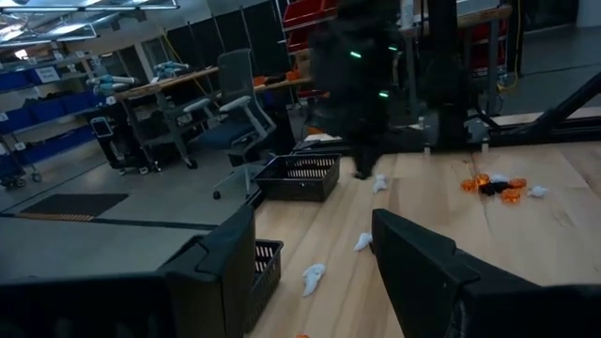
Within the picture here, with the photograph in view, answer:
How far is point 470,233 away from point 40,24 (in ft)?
22.065

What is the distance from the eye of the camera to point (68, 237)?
2.623 m

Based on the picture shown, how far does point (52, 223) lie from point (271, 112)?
2.445 meters

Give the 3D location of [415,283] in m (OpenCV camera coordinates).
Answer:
(0.029, 0.028, 0.077)

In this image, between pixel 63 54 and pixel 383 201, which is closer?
pixel 383 201

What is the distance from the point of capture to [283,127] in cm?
315.3

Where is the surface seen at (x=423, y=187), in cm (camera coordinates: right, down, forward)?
(21.1, 2.7, 52.7)

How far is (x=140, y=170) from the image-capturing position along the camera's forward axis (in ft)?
12.615

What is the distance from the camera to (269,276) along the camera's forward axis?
0.370m

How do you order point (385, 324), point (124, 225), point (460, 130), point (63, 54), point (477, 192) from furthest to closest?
1. point (63, 54)
2. point (124, 225)
3. point (460, 130)
4. point (477, 192)
5. point (385, 324)

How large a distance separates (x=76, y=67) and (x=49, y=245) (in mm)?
3861

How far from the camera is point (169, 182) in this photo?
10.897ft

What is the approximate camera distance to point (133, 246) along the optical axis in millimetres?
2236

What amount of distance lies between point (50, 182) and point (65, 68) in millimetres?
2062

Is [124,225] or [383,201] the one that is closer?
[383,201]

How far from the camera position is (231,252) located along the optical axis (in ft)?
0.232

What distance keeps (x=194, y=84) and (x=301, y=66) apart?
1596 mm

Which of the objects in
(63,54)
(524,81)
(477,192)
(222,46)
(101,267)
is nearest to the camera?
(477,192)

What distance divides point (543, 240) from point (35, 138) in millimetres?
6440

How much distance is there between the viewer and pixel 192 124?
352.4cm

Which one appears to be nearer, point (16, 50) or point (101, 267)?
point (101, 267)

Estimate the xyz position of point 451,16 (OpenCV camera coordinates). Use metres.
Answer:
(0.262, -0.274, 0.531)

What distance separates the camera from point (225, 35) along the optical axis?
14.989 feet
